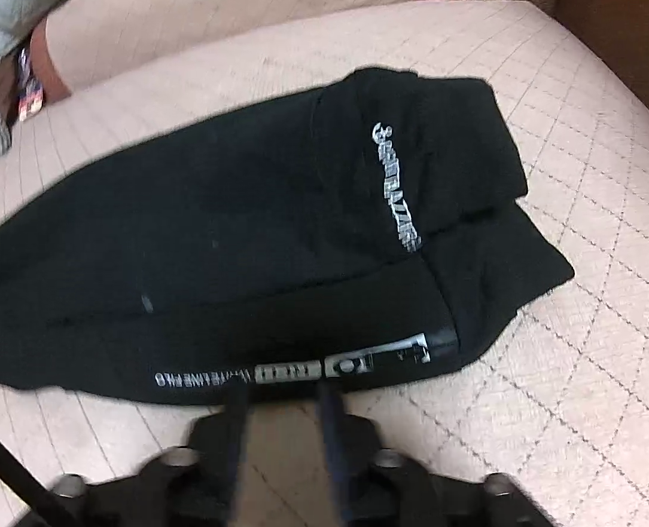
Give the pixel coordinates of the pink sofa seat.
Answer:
(615,298)

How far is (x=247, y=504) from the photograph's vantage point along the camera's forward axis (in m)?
0.152

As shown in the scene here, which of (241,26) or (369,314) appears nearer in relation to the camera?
(369,314)

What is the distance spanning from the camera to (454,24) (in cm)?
40.4

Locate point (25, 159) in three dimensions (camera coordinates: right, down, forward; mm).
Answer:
(-461, -176, 419)

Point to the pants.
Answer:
(262, 250)

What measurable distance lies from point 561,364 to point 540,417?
33 millimetres

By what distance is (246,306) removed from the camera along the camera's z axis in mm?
195

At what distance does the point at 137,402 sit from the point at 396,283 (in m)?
0.164

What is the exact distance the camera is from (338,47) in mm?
393

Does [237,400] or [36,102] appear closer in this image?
[237,400]

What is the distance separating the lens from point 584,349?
0.550 ft

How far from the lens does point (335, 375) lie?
0.170 metres

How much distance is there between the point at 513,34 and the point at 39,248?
59.4cm

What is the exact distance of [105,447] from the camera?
173mm

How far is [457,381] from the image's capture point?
0.172m

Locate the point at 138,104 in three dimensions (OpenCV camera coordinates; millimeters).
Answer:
(-239, -218, 410)

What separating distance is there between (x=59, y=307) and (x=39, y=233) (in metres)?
0.074
